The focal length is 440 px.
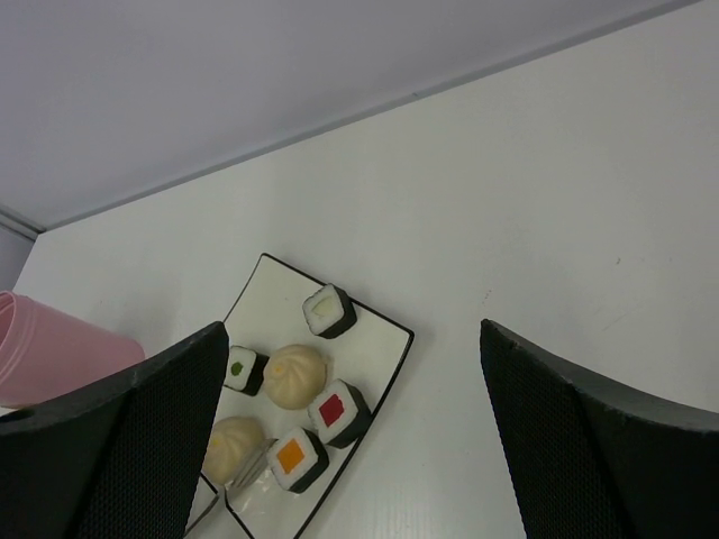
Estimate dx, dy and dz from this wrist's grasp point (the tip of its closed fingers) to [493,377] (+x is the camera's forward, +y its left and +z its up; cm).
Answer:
(-1.4, -4.4, -1.2)

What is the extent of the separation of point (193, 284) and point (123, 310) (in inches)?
5.02

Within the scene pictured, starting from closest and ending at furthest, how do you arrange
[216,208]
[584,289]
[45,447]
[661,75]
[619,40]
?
1. [45,447]
2. [584,289]
3. [661,75]
4. [619,40]
5. [216,208]

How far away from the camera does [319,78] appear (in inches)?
21.90

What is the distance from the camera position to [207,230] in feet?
1.986

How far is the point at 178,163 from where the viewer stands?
69.4cm

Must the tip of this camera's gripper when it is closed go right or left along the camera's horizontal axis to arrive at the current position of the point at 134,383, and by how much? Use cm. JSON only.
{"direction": "left", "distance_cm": 4.6}

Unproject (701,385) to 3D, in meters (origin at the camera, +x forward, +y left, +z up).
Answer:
(0.289, -0.229, -0.077)

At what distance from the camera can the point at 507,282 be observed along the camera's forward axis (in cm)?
38.2

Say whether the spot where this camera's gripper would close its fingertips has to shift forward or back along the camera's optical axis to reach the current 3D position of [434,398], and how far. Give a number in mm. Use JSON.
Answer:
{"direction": "forward", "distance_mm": 214}

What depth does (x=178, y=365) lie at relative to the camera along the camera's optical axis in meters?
0.110

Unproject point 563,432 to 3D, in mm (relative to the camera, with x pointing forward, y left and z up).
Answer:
(88, -41, -33)

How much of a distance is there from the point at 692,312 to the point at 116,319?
64.3 centimetres

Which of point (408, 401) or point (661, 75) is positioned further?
point (661, 75)

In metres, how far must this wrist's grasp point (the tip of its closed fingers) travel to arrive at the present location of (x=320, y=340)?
0.285

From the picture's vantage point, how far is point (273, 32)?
50.4 cm

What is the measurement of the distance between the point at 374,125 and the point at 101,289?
467mm

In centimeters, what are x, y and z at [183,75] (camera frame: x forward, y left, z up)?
(55.6, 22.2, 24.9)

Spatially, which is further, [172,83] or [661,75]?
[172,83]

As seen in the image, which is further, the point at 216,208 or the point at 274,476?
the point at 216,208

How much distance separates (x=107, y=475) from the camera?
0.262ft

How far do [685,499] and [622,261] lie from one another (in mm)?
339

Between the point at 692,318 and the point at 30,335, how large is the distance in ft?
1.865

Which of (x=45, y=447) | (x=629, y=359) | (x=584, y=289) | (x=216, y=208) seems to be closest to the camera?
(x=45, y=447)

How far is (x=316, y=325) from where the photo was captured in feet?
1.345

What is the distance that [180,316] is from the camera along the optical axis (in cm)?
54.7

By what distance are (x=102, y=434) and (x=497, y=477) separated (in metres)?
0.304
